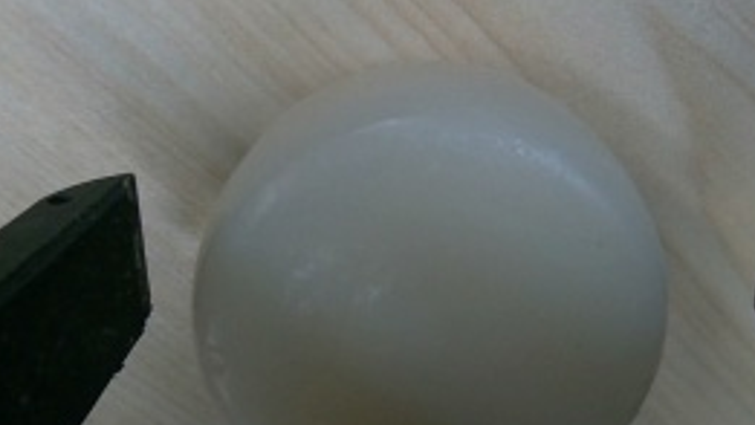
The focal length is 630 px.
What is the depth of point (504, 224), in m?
0.074
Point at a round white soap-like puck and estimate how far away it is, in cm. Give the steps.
Pixel: (429, 293)
Edge pixels: (198, 284), (663, 284)
Apparent span = 663 - 198 = 465 px
True span: about 5.8 cm
Depth = focal length * true span / apparent span = 630 * 5.8 / 465 = 7.9 cm
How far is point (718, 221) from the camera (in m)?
0.119
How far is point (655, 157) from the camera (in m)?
0.115
